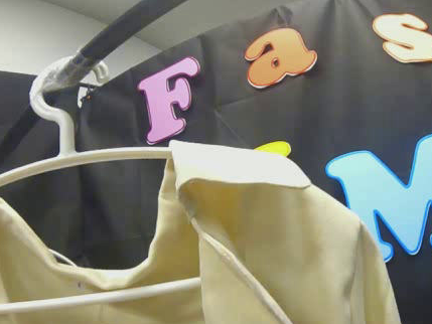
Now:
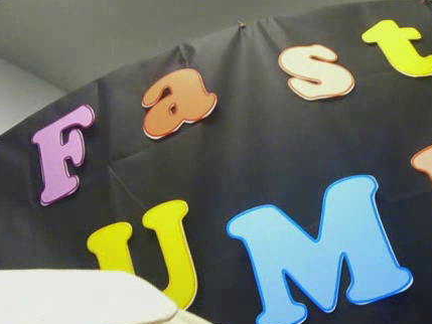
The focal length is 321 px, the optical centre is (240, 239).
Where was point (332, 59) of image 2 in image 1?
[423, 28]
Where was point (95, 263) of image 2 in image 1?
hidden
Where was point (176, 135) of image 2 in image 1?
[279, 85]
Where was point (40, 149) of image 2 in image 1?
[147, 95]
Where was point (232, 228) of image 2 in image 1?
[330, 169]
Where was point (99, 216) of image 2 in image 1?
hidden
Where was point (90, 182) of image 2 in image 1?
[196, 124]
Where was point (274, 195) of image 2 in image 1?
[370, 143]
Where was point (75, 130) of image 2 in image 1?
[181, 78]
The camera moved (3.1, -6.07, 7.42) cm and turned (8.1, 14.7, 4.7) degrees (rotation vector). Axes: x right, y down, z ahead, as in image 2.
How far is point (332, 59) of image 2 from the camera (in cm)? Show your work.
Same point in image 1: (423, 28)
Lens distortion: too large to triangulate
Estimated depth ≈ 71.5 cm
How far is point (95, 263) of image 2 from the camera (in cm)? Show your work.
Same point in image 1: hidden, so can't triangulate
Estimated depth ≈ 78.6 cm
